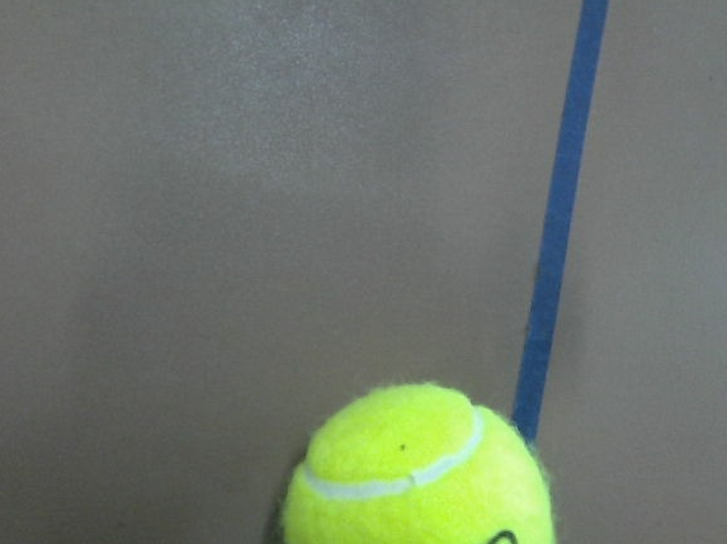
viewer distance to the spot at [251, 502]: 18 centimeters
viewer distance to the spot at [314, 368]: 18 centimeters
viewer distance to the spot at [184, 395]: 18 centimeters
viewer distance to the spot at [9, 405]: 17 centimeters
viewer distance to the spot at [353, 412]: 15 centimeters
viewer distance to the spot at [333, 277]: 19 centimeters
